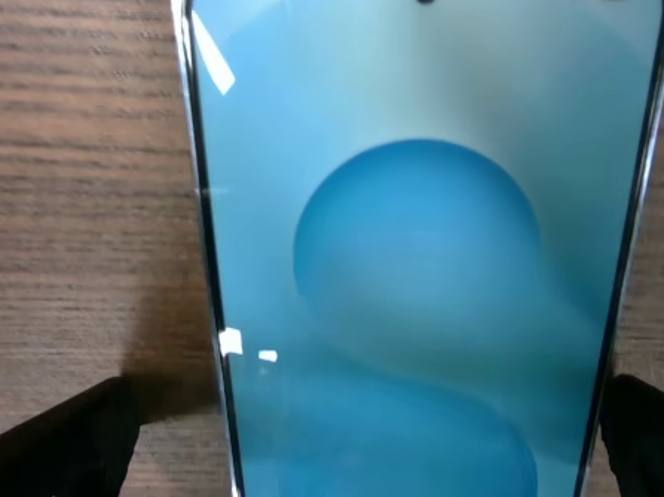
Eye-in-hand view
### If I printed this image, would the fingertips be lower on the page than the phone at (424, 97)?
Yes.

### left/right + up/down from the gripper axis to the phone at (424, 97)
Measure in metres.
Shift 0.009 metres right and 0.058 metres up.

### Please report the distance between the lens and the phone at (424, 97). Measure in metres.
It's roughly 0.077 metres from the lens.

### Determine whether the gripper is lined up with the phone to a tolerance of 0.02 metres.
no

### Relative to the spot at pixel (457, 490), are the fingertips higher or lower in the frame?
The fingertips are higher in the frame.

